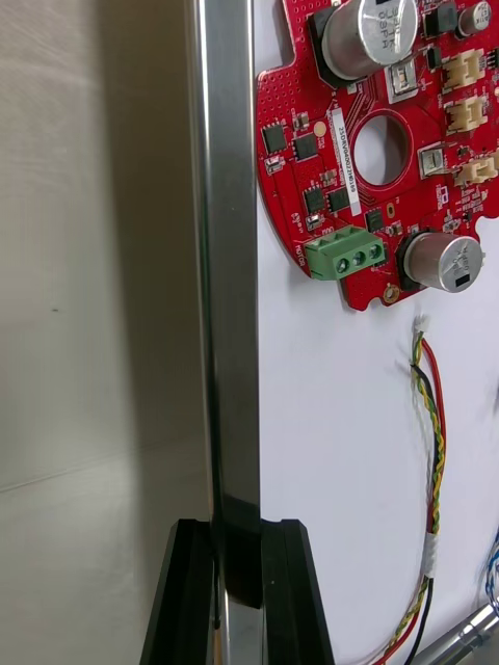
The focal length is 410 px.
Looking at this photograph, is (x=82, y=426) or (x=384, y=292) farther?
(x=384, y=292)

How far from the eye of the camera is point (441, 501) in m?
0.207

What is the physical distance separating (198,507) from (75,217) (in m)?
0.095

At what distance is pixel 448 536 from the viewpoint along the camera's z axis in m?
0.220

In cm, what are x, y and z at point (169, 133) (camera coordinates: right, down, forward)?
(-1.7, -4.9, 10.0)

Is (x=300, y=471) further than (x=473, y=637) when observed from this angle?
No

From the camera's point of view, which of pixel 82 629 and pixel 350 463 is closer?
pixel 82 629

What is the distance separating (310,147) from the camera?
0.118 m

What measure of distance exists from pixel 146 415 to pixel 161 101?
3.20 inches

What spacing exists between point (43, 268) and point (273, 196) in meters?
0.065

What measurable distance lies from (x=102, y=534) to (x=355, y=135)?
0.140m

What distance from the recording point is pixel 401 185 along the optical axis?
135 mm

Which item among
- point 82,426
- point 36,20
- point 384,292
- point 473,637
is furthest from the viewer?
point 473,637

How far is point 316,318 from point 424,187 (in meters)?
0.057

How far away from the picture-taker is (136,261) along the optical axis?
0.104 metres

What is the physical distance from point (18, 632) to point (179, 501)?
54 mm

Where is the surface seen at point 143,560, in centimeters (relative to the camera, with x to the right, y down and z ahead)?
(-3.0, 7.1, 12.7)

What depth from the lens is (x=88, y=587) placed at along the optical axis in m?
0.119

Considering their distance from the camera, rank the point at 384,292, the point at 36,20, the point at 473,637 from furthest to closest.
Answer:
the point at 473,637 → the point at 384,292 → the point at 36,20

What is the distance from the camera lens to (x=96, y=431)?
10.9cm

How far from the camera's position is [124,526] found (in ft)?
0.395

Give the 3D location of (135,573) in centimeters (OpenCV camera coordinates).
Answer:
(-3.3, 7.5, 12.6)

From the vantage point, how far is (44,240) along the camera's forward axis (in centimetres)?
9.2
